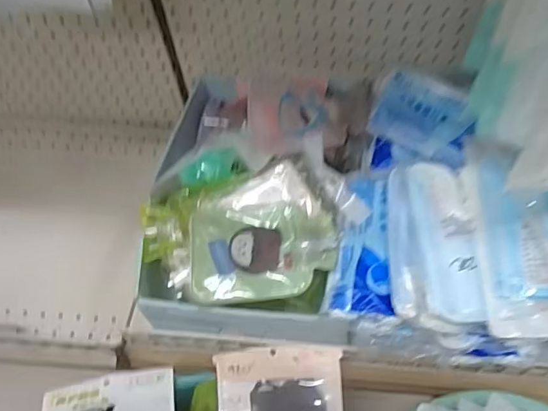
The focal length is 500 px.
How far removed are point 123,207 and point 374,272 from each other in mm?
439

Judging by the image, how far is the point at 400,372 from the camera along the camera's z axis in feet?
2.065

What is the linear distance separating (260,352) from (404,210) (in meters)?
0.257

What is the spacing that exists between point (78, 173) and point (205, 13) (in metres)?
0.332

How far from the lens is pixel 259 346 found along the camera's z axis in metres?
0.628

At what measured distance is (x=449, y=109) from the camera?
634mm

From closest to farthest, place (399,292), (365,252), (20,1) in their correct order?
(20,1), (399,292), (365,252)

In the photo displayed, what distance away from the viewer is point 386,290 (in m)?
0.536

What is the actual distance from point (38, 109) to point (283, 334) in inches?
23.76

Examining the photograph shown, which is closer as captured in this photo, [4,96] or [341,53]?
[341,53]

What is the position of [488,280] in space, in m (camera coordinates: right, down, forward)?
(0.231, 0.080, 0.507)

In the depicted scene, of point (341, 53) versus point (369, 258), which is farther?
point (341, 53)

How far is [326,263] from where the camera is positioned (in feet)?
1.875

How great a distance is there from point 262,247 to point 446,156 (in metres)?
0.266

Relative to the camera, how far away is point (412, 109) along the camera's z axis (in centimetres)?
64.6

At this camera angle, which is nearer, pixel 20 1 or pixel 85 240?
pixel 20 1

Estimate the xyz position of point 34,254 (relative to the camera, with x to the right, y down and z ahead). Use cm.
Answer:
(-34.8, 7.4, 77.4)

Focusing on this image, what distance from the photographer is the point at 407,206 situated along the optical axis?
0.562 meters

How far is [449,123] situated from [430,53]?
0.448 ft

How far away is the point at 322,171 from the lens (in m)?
0.612

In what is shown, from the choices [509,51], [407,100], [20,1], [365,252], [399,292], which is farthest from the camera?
[407,100]

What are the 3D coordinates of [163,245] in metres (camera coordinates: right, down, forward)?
(-0.132, 0.050, 0.622)

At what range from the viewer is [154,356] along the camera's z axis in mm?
689
